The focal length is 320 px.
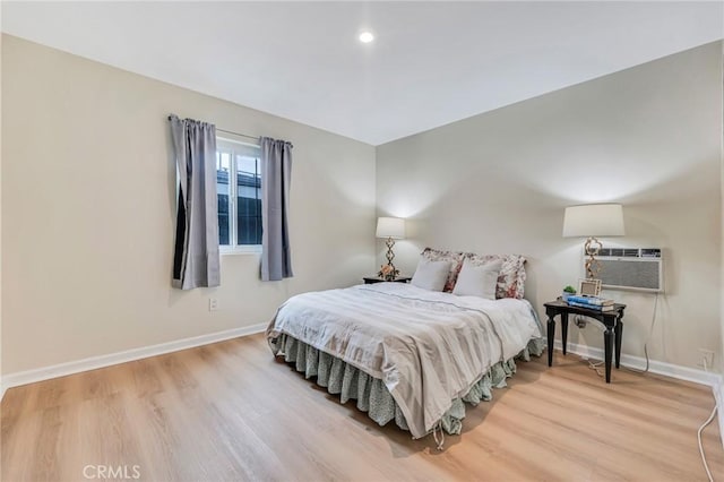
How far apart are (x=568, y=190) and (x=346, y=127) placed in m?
2.71

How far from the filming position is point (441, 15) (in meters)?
2.12

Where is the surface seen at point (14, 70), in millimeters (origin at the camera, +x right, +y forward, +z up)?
(-2583, 2369, 1264)

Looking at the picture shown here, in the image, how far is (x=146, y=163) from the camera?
2.94 m

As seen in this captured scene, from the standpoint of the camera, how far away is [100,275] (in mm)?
2723

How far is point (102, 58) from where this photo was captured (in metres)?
2.66

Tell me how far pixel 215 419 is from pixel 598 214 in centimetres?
315

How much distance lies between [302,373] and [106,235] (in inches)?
81.1

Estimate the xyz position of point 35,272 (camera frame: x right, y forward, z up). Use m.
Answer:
(-2.50, 2.45, -0.24)

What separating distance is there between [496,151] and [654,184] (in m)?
1.44

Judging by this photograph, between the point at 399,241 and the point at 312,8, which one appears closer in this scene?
the point at 312,8

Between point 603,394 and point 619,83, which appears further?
point 619,83

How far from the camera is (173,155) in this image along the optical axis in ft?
10.2

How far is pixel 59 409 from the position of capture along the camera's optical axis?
2.07m

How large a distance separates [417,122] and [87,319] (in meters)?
3.96

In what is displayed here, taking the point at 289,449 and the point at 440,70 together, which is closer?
the point at 289,449

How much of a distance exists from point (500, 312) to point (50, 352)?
141 inches

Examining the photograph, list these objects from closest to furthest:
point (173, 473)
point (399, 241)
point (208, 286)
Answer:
point (173, 473), point (208, 286), point (399, 241)

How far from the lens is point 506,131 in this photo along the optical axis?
353cm

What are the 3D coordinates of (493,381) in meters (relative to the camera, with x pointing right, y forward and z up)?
(0.99, 2.39, -1.05)

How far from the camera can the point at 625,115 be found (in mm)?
2758

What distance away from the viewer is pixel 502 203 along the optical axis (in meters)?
3.57

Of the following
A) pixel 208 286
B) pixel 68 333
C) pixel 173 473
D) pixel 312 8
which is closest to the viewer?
pixel 173 473
